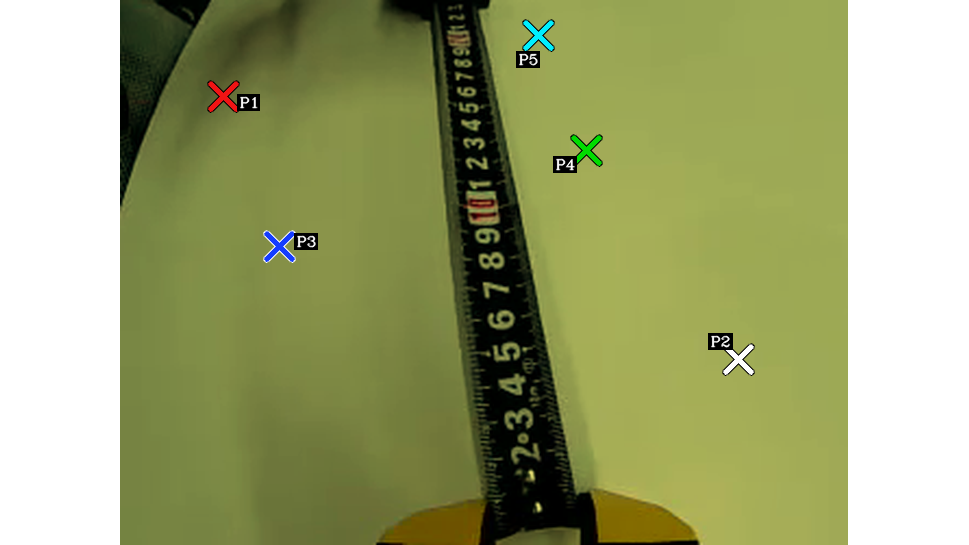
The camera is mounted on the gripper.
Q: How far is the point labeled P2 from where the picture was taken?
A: 13.2 cm
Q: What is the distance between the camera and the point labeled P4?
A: 17.1 cm
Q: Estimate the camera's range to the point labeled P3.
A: 17.9 cm
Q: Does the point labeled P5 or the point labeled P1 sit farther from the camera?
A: the point labeled P1
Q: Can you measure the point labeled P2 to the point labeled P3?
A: 17.9 cm
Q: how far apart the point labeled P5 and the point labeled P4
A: 7.5 cm
